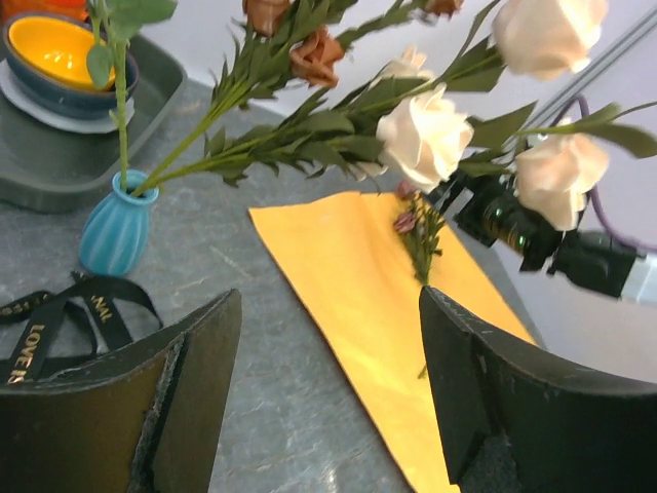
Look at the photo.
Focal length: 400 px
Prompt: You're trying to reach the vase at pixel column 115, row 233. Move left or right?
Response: With respect to the fingers, the vase at pixel column 115, row 233 is located on the left.

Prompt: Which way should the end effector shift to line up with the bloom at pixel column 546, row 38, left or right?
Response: The side of the gripper that the bloom at pixel column 546, row 38 is on is the right.

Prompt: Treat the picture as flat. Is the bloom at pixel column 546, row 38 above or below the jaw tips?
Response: The bloom at pixel column 546, row 38 appears above the jaw tips in the picture.

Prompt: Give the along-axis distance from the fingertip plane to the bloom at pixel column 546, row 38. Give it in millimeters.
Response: Projected onto the approach axis, the distance from the fingertips to the bloom at pixel column 546, row 38 comes to 88 mm.

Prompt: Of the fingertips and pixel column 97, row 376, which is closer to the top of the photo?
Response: The fingertips are nearer the top of the photo than pixel column 97, row 376.

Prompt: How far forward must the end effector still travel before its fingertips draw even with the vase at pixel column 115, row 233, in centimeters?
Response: The gripper's remaining advance to be level with the vase at pixel column 115, row 233 is 16.7 cm.

